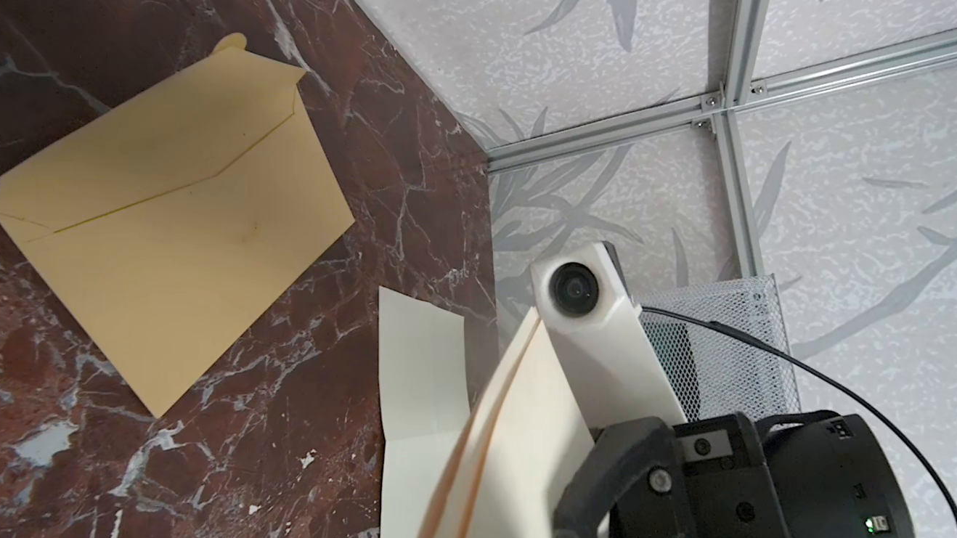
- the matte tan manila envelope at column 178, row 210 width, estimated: 14 centimetres.
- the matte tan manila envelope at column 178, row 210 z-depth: 27 centimetres.
